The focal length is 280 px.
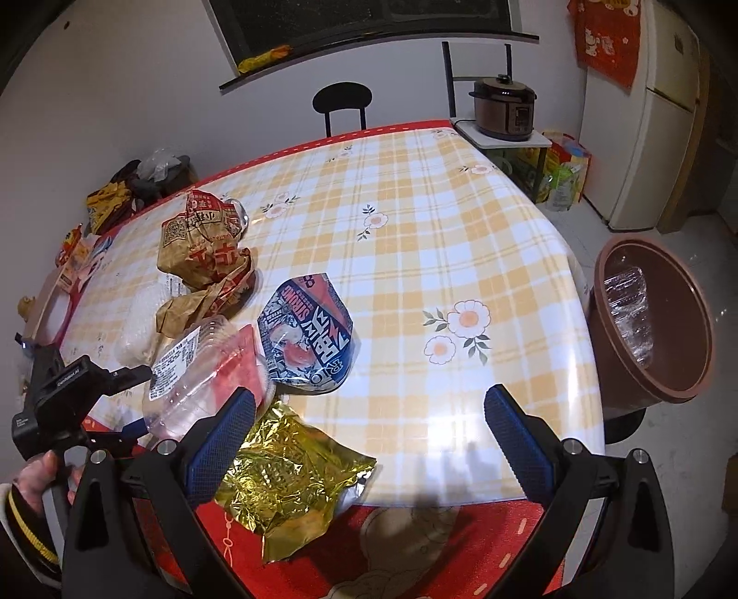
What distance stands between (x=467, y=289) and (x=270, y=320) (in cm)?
19.3

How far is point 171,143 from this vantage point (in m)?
1.051

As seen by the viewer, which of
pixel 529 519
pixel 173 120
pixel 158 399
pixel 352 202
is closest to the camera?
pixel 529 519

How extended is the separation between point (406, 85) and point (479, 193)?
115.8cm

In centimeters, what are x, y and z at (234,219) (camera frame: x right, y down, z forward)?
(-15.9, -10.5, 30.1)

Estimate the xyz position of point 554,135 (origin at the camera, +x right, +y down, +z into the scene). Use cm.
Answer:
(110.4, -101.1, 117.5)

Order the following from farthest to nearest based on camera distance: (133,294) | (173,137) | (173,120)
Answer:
1. (173,137)
2. (173,120)
3. (133,294)

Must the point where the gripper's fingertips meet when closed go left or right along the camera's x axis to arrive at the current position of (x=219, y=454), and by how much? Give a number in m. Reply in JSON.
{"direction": "left", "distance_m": 0.049}

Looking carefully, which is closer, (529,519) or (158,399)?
(529,519)

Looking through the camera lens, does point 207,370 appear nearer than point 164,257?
Yes

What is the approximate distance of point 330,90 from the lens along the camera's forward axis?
2.647 feet

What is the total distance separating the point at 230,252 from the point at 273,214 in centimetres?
16.0

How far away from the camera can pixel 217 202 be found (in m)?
0.268

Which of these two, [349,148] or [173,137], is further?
[173,137]

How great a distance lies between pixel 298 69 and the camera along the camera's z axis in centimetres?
90.8

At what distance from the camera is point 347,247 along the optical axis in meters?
0.331

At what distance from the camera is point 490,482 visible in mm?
166

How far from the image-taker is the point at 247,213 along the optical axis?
440mm

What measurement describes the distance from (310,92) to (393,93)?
387 millimetres

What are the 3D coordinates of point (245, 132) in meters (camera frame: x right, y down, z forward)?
(-0.607, -0.865, 1.124)

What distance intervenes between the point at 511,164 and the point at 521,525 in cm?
160.2

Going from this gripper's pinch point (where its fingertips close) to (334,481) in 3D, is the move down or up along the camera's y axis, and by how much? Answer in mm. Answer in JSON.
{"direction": "down", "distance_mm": 86}

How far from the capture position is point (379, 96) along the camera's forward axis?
1.078 metres

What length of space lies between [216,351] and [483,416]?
22.9 centimetres

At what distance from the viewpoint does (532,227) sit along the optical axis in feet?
0.803

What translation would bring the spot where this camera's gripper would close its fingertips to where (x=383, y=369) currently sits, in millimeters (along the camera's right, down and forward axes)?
(12, 18, 110)

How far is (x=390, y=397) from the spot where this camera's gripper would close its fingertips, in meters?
0.104
